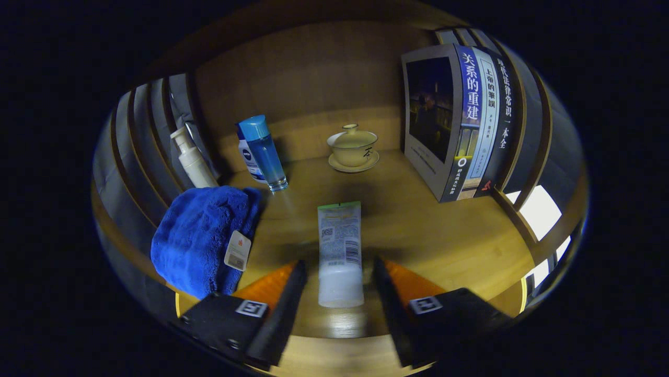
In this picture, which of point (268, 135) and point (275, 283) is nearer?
point (275, 283)

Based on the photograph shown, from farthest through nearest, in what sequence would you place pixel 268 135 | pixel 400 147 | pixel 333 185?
pixel 400 147
pixel 333 185
pixel 268 135

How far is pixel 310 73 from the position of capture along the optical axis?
0.232 meters

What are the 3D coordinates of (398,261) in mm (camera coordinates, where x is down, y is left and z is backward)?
(76, -61, -154)

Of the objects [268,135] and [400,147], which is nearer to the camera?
[268,135]

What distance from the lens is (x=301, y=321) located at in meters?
0.112

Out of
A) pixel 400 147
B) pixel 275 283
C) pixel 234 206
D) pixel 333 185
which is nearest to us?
pixel 275 283

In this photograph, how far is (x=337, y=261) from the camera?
13.0 centimetres

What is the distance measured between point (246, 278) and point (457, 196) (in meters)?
0.294

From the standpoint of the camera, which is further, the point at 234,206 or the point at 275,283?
the point at 234,206

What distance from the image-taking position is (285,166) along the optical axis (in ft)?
1.160

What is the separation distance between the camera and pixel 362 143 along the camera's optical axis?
0.247m

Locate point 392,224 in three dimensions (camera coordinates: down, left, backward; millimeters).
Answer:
(40, -65, -194)

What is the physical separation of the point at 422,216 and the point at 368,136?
16.3 cm

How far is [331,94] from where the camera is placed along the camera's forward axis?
0.265 meters

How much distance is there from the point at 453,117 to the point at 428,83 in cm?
7.1

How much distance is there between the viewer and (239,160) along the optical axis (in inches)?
14.12

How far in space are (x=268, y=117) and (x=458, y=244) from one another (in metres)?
0.394

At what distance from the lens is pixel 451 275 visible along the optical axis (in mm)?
125

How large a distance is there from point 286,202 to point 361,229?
0.419 feet

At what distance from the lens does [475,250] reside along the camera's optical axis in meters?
0.138

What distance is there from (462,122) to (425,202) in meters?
0.131

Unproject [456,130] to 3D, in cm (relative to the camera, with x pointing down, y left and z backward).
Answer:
(-7.9, -12.5, -13.7)
